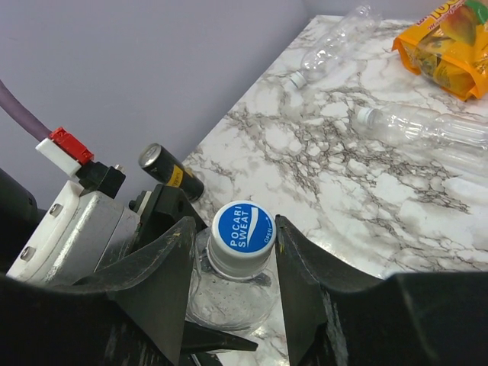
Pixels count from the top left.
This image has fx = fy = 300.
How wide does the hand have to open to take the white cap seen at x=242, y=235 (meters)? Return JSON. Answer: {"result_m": 0.026}
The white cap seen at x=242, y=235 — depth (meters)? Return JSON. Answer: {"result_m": 0.129}
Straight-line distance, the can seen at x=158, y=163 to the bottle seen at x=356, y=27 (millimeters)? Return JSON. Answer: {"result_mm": 492}
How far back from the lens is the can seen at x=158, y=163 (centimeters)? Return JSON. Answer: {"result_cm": 54.0}
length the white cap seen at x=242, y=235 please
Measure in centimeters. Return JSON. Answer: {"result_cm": 3.8}
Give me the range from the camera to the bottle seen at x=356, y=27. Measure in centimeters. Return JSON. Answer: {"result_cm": 61.9}
